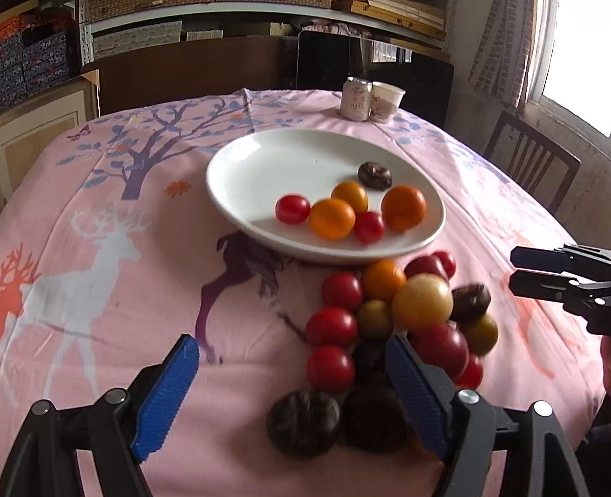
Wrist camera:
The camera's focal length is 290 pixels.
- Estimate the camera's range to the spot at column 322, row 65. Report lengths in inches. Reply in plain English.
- Approximately 43 inches.
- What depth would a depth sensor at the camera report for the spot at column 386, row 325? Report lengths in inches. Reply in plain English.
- The depth is 7 inches.
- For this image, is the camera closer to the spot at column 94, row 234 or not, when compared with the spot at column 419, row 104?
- yep
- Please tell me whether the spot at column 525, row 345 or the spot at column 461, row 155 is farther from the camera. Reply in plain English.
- My answer is the spot at column 461, row 155.
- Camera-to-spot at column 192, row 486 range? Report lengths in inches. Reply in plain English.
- About 4 inches from the camera.
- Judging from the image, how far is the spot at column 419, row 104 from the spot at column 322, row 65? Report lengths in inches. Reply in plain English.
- It's about 25 inches.
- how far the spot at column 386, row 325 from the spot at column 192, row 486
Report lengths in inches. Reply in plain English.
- Around 6 inches, point to point.
